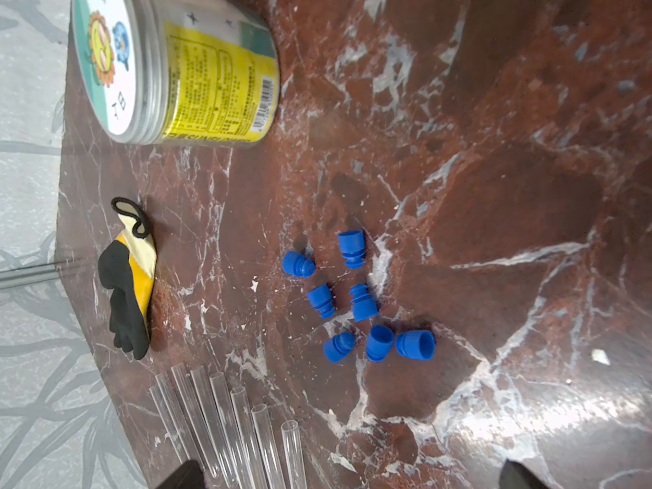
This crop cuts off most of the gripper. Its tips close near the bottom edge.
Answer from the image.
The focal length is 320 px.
<question>Closer to the jaws, the jar at pixel (175,60) or is it the blue stopper at pixel (415,344)?</question>
<answer>The blue stopper.</answer>
